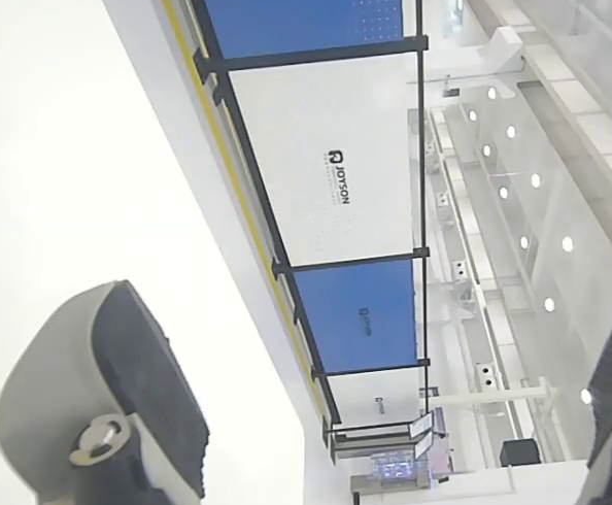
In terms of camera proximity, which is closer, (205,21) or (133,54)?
(133,54)

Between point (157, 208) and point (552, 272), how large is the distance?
5536 millimetres

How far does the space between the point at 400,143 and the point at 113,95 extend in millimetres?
2124

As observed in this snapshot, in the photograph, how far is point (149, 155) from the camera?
0.480 metres

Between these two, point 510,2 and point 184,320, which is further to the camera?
point 510,2

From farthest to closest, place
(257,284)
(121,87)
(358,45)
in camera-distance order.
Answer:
1. (257,284)
2. (358,45)
3. (121,87)

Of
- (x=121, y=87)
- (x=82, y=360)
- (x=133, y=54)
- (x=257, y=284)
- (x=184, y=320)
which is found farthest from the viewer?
(x=257, y=284)

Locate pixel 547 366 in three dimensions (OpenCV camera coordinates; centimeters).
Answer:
(280.7, 132.3, 496.1)

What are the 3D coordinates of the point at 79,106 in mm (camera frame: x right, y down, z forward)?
(-163, -106, 382)

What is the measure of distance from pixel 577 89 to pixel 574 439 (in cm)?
390.3

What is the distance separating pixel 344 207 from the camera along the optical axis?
8.743 feet

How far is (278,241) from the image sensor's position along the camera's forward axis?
2878mm

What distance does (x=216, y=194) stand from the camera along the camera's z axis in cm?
231.6

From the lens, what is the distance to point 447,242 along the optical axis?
5.903m

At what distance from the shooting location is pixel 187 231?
0.539 meters

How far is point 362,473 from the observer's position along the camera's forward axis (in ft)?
14.195

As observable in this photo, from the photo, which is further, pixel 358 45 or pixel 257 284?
pixel 257 284

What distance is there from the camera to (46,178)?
0.335 metres

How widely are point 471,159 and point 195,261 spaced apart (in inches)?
262.08

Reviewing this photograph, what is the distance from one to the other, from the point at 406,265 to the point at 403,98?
3.405 ft

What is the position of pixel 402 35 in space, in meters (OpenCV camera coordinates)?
(0.452, -0.997, 2.170)

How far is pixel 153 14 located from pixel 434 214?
4.773 m

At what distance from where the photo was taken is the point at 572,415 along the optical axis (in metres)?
4.539
